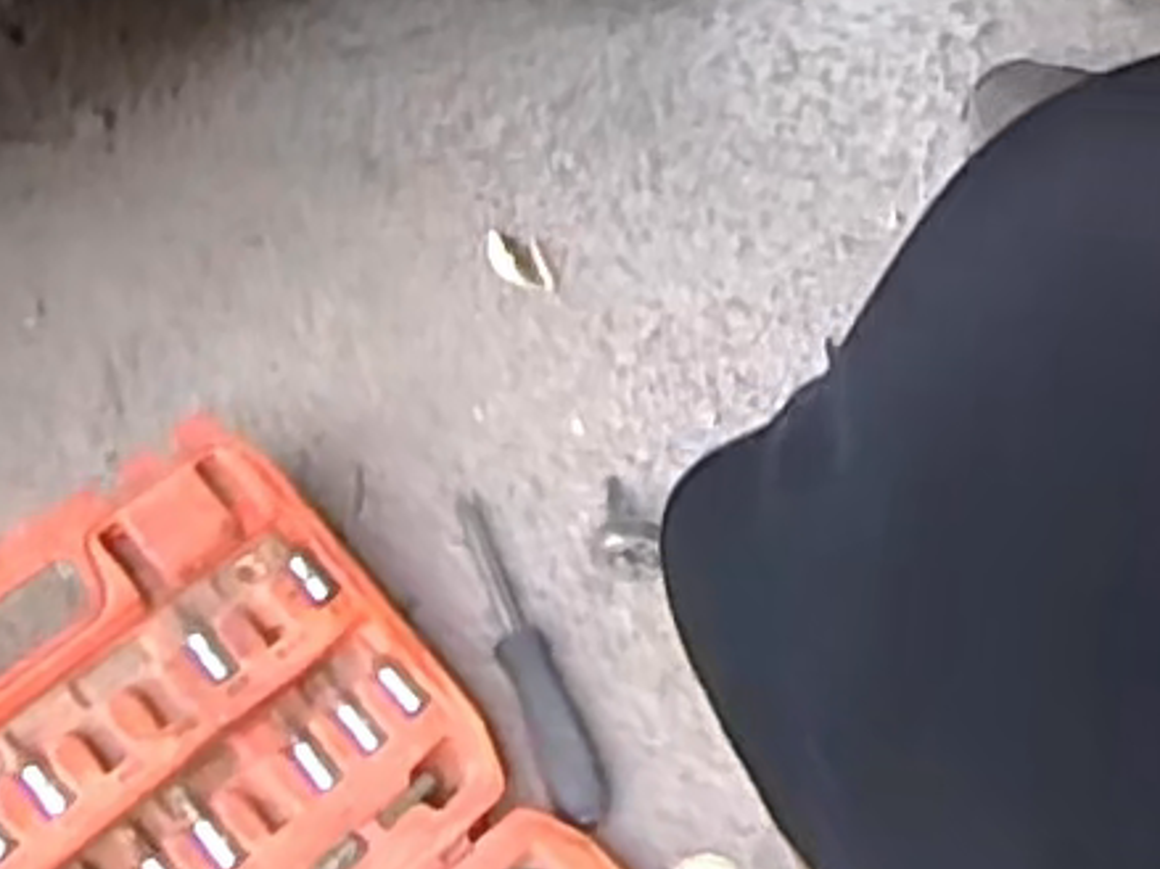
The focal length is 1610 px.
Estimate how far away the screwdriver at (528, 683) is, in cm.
66.2
